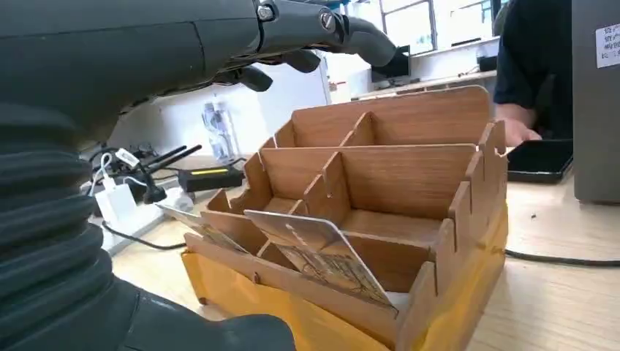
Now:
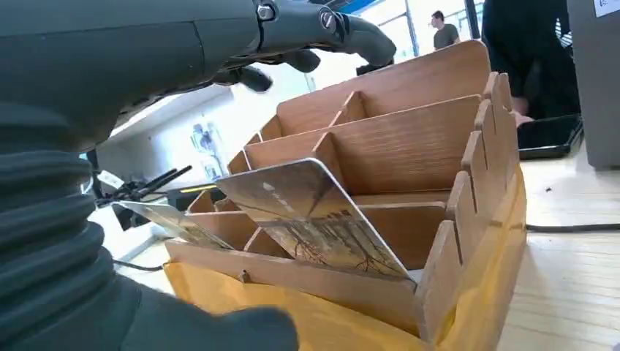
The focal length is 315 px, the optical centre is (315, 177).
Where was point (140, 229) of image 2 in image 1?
[152, 206]
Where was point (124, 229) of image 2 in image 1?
[137, 204]
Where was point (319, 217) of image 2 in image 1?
[328, 254]
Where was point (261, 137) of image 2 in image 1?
[275, 141]
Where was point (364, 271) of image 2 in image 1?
[357, 294]
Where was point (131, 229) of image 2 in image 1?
[143, 205]
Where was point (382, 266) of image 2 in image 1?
[372, 294]
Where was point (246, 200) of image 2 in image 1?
[268, 229]
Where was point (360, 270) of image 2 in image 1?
[354, 293]
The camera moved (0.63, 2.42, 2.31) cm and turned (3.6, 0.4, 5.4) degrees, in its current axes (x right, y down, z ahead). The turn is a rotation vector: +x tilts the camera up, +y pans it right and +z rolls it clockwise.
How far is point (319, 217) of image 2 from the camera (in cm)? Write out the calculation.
In image 1: (328, 254)
Lens distortion: small
With the camera's turn undone = (328, 254) rotated by (-3.6, -0.4, -5.4) degrees = (334, 274)
Disparity in y = 274 - 217 = 57 px
Pixels from centre = 274 - 177 = 97 px
Depth = (focal length * move down - pixels from centre * move ahead) / disparity = (315 * 2.42 - 97 * 2.31) / 57 = (762.3 - 224.07) / 57 = 538.23 / 57 = 9.4 cm
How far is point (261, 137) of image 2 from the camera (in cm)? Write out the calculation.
In image 1: (275, 141)
Lens distortion: small
With the camera's turn undone = (275, 141) rotated by (-3.6, -0.4, -5.4) degrees = (271, 165)
Disparity in y = 165 - 137 = 28 px
Pixels from centre = 165 - 177 = -12 px
Depth = (focal length * move down - pixels from centre * move ahead) / disparity = (315 * 2.42 - (-12) * 2.31) / 28 = (762.3 - (-27.72)) / 28 = 790.02 / 28 = 28.2 cm
